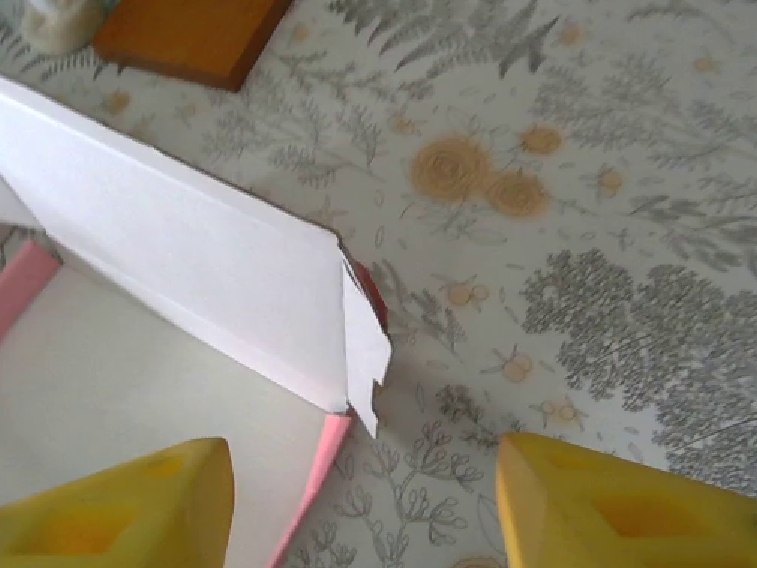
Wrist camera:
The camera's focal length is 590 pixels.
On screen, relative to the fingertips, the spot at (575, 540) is lower.
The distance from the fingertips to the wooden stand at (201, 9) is 39.1 centimeters.
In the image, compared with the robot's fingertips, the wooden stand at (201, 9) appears higher.
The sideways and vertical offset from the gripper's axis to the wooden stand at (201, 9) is 10.9 centimeters left and 4.6 centimeters up.
